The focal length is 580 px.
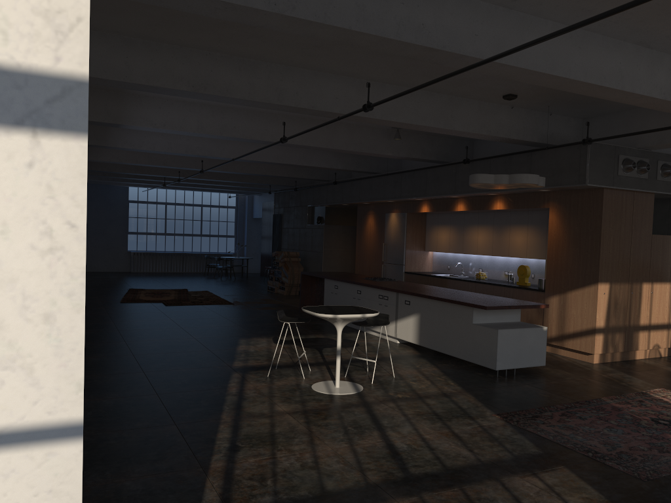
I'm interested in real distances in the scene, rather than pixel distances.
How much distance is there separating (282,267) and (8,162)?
16.6 metres

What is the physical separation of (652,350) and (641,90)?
5.11m

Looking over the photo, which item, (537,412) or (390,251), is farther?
(390,251)

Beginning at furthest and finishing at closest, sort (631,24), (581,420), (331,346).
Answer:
(331,346) → (581,420) → (631,24)

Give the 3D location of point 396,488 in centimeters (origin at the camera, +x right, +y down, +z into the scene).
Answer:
(27, 164, 424)

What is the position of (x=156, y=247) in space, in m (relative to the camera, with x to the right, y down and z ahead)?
(-8.75, -0.70, 24.90)

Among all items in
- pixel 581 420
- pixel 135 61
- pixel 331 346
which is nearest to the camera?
pixel 581 420

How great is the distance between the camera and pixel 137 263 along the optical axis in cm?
2429

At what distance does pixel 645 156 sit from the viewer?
356 inches

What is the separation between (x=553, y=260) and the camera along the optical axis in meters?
9.67

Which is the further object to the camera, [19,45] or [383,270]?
[383,270]

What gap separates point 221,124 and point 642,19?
22.1ft

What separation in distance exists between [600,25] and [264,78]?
3879 mm

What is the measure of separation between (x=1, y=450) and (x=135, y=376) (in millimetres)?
6444

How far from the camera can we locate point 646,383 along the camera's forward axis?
7.81m

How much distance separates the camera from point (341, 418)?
19.1 feet

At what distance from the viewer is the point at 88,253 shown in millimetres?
23590

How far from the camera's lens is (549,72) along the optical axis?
5.60m

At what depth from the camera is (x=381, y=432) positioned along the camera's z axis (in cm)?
545

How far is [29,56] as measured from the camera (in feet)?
3.69

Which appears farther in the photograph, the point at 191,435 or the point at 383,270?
the point at 383,270

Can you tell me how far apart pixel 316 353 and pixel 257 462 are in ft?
14.4

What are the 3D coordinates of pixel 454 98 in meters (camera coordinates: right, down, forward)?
(1.39, -2.46, 8.60)
